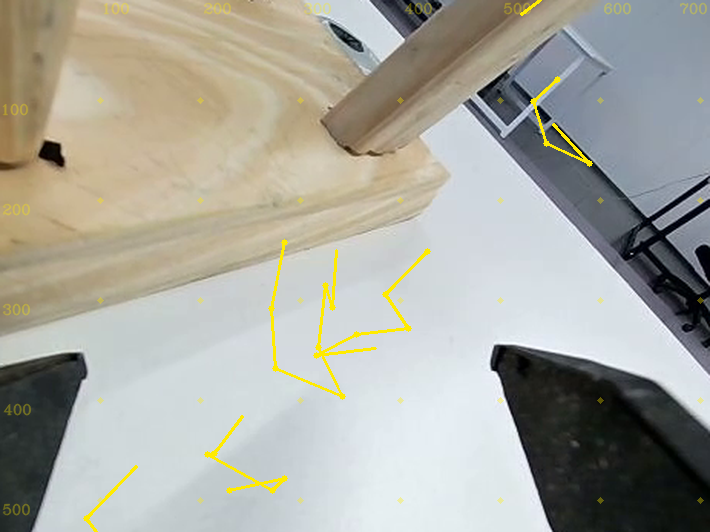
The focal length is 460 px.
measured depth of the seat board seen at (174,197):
11.4 centimeters
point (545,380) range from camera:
8.5 centimeters
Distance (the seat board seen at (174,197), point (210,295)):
3.5 centimeters
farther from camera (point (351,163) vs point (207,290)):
point (351,163)
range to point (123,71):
13.3 centimeters
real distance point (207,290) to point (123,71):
6.7 centimeters
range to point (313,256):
18.1 centimeters
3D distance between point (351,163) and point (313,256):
3.9 centimeters
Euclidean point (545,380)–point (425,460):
7.9 centimeters
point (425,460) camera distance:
15.0 centimeters
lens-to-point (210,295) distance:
13.7 centimeters
